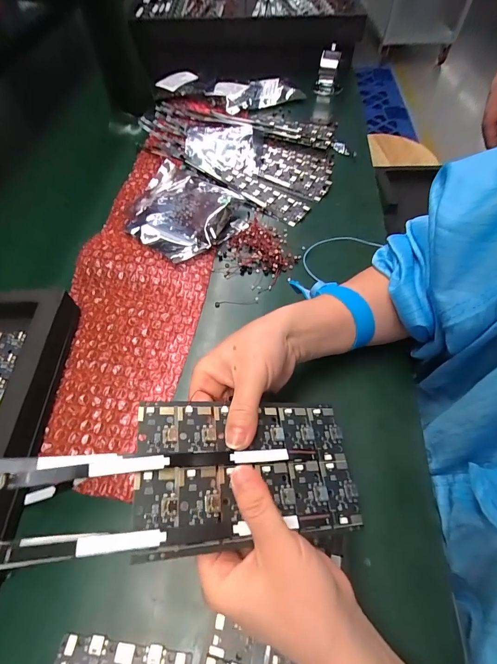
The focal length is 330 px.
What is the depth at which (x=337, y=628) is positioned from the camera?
0.476 feet

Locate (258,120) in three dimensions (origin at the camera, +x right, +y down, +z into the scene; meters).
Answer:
(0.015, -0.328, 0.513)

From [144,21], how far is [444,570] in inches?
34.31

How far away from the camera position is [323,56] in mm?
549

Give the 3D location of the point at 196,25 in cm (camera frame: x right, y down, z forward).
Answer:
(-9.0, -53.3, 57.5)

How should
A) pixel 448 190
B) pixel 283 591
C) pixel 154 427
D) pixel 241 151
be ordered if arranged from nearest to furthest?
pixel 283 591 → pixel 154 427 → pixel 448 190 → pixel 241 151

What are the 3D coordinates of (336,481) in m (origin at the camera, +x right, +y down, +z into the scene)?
(0.055, 0.094, 0.207)

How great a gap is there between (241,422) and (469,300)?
16.5 cm

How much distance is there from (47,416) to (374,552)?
0.943ft

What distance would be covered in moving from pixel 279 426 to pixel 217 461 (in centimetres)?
5.0

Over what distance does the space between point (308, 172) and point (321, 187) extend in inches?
1.32

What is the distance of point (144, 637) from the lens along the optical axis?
20.1 cm

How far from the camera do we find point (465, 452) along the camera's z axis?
0.220 metres

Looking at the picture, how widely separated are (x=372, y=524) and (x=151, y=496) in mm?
205

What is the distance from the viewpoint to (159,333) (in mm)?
312

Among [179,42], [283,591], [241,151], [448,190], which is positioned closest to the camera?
[283,591]

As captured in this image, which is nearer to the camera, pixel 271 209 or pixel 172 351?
pixel 172 351

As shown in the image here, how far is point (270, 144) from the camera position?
473 mm

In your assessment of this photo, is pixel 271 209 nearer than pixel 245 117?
Yes

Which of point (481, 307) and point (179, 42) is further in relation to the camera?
point (179, 42)

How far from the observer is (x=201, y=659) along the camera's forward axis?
0.637ft

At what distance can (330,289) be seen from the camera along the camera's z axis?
0.267 meters

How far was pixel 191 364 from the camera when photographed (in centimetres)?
29.8
